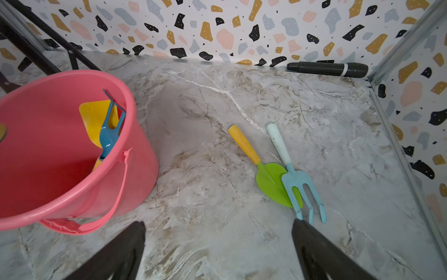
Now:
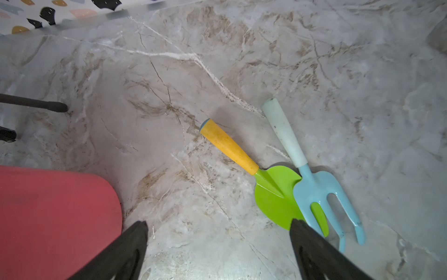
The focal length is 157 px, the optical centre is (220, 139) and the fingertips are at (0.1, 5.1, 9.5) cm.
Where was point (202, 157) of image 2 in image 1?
[223, 149]
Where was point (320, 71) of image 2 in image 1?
[302, 118]
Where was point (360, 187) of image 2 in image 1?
[323, 186]
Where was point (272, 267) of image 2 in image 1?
[262, 230]
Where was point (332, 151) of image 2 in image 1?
[307, 162]
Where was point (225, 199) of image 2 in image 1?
[235, 178]
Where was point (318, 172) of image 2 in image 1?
[298, 170]
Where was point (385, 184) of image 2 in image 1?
[339, 187]
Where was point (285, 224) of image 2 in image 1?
[276, 201]
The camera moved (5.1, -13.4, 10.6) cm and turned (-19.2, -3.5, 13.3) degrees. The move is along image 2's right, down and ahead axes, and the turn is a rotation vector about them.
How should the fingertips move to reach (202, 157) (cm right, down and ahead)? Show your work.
In image 1: (223, 149)
Lens distortion: small
With the camera's turn undone = (223, 149) rotated by (19.2, 3.5, -13.3) degrees = (229, 94)
Disparity in y = 94 − 157 = -63 px
Pixels from centre = 94 − 139 = -45 px
Depth = (focal length × move down − pixels from centre × move ahead) ÷ disparity = (157 × (-13.4) − (-45) × 10.6) ÷ (-63) = (-2103.8 − (-477)) ÷ (-63) = -1626.8 ÷ (-63) = 25.8 cm
Right of the camera ≈ -2.9 cm
Down from the camera ≈ 2.8 cm
Offset = (right, down, depth) − fingertips = (-2.9, 2.8, 25.8) − (0.1, 5.1, 9.5) = (-3.0, -2.3, 16.3) cm
Between the fingers? no
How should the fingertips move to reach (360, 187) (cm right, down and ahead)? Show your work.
In image 1: (323, 186)
Lens distortion: small
With the camera's turn undone = (323, 186) rotated by (19.2, 3.5, -13.3) degrees = (337, 107)
Disparity in y = 107 − 187 = -80 px
Pixels from centre = 107 − 139 = -32 px
Depth = (focal length × move down − pixels from centre × move ahead) ÷ disparity = (157 × (-13.4) − (-32) × 10.6) ÷ (-80) = (-2103.8 − (-339.2)) ÷ (-80) = -1764.6 ÷ (-80) = 22.1 cm
Right of the camera ≈ 19.8 cm
Down from the camera ≈ 6.3 cm
Offset = (right, down, depth) − fingertips = (19.8, 6.3, 22.1) − (0.1, 5.1, 9.5) = (19.7, 1.2, 12.6) cm
Between the fingers? no
